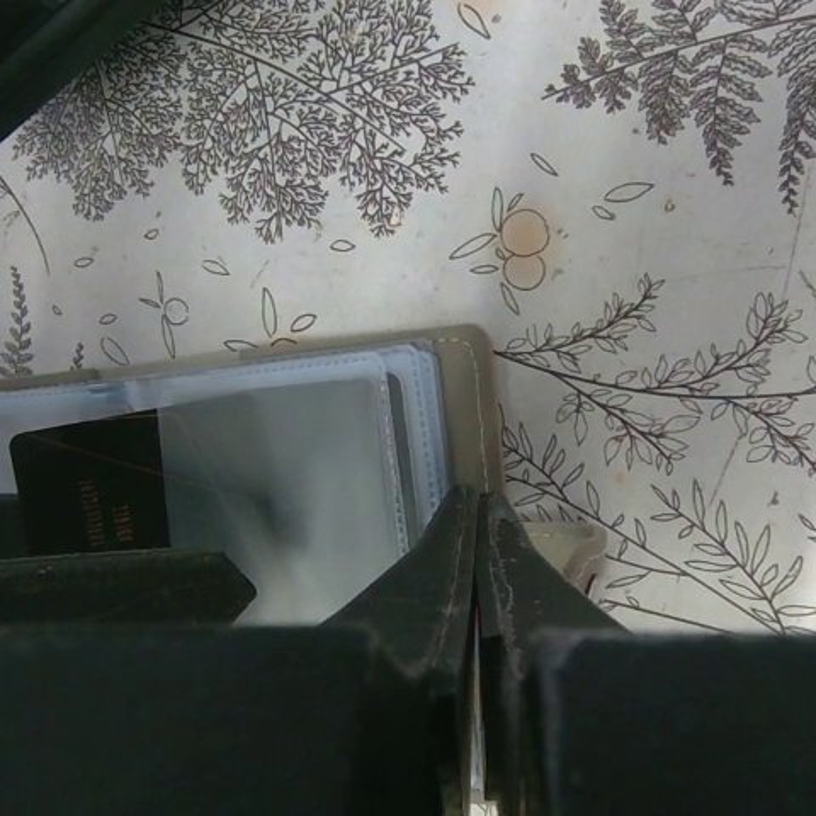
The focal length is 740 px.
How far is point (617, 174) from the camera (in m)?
0.14
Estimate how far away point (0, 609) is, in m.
0.10
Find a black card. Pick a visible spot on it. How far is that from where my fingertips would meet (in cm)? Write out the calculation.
Where the fingertips would meet: at (479, 507), depth ≈ 14.9 cm
Black card: at (87, 463), depth ≈ 15.9 cm
Ahead = object depth - fingertip depth = 15.9 - 14.9 = 1.0 cm
Right of the fingertips ≈ -8.5 cm
Down from the fingertips ≈ -0.8 cm
Distance = √(ahead² + right² + down²) = √(1.0² + (-8.5)² + (-0.8)²) = 8.6 cm
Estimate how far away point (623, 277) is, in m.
0.15
